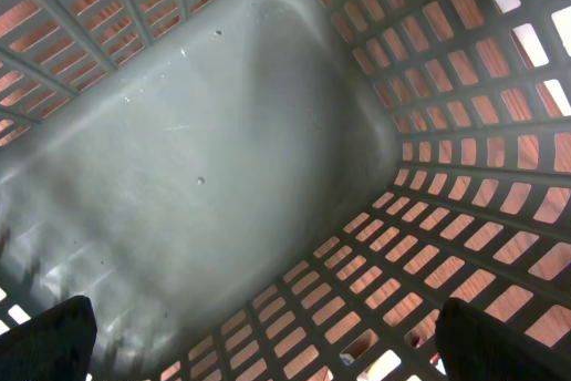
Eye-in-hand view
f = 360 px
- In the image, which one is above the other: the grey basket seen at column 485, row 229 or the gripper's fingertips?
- The grey basket seen at column 485, row 229
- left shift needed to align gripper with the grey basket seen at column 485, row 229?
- Nope
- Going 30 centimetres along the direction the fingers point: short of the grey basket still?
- Nope
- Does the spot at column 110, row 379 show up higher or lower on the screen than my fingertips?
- Lower
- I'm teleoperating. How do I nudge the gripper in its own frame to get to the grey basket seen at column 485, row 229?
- 14.1 centimetres to the right, 5.0 centimetres down, 12.1 centimetres forward
